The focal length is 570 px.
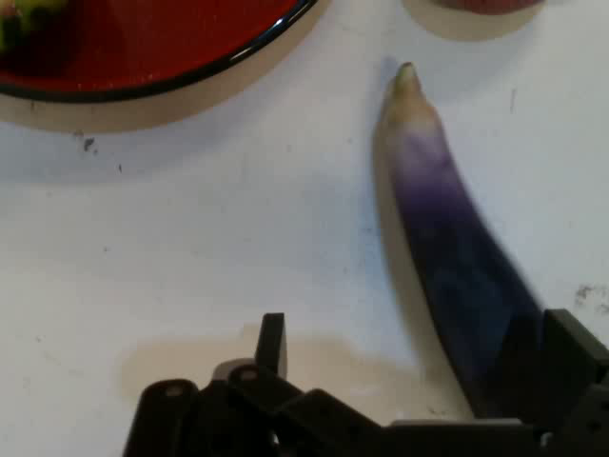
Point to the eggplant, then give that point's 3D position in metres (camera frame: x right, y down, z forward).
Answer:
(446, 237), at (0.057, 0.004, 0.231)

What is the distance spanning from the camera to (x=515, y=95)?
0.837 feet

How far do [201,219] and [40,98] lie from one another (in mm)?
79

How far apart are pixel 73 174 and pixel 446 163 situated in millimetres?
161

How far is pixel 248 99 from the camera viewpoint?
258mm

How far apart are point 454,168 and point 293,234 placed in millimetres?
74

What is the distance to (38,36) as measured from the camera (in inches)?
9.59

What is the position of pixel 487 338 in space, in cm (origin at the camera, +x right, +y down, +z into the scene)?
(7.0, 4.3, 22.3)

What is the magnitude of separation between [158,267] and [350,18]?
0.140 meters

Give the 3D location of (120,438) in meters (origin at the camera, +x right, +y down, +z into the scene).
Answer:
(-0.077, 0.088, 0.242)

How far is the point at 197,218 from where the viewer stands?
0.826 feet

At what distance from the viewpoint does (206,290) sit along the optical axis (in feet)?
0.814

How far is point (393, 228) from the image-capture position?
0.818ft

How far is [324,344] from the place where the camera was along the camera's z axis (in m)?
0.244

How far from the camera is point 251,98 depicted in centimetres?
25.8
